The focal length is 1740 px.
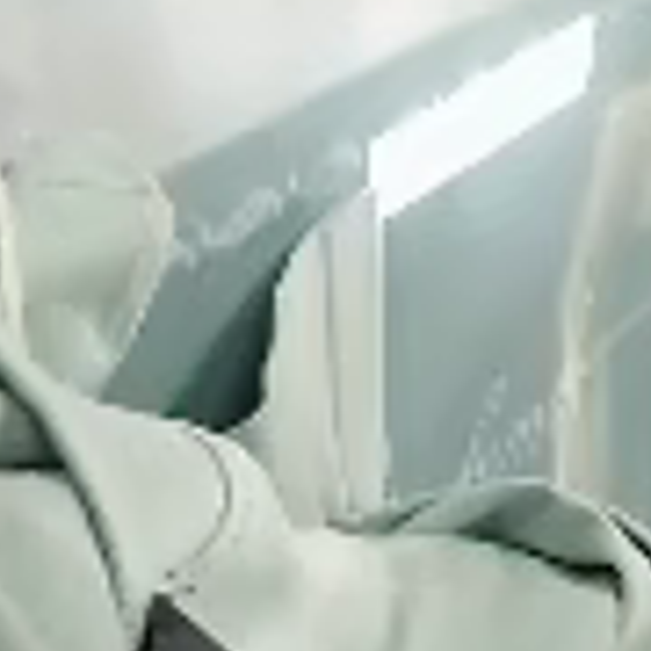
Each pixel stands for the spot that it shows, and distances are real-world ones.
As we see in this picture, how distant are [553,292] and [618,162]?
5.1 cm

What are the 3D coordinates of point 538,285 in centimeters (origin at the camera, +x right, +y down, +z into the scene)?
(6.1, -1.1, 51.6)

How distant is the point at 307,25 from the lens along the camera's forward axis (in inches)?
14.57

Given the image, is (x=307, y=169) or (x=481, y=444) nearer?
(x=307, y=169)

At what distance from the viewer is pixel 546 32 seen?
47.7 cm

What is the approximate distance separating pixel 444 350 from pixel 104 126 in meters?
0.173

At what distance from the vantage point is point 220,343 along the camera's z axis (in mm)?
370

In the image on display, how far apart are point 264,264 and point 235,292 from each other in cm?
1.2

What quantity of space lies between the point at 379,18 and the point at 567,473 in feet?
0.724

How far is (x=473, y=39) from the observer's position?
0.441 metres

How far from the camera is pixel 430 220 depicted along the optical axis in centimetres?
44.4

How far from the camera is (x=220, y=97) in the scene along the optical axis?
348mm

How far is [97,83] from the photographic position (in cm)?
31.2

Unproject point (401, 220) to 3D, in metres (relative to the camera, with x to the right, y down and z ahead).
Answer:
(0.018, -0.025, 0.429)

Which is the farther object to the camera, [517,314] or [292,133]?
[517,314]

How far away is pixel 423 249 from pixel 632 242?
15.4cm

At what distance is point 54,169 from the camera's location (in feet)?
0.992

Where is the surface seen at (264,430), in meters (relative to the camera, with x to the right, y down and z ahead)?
(-0.013, 0.023, 0.378)

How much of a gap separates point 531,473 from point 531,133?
115 mm

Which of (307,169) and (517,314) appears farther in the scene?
(517,314)

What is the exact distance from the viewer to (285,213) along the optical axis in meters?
0.381
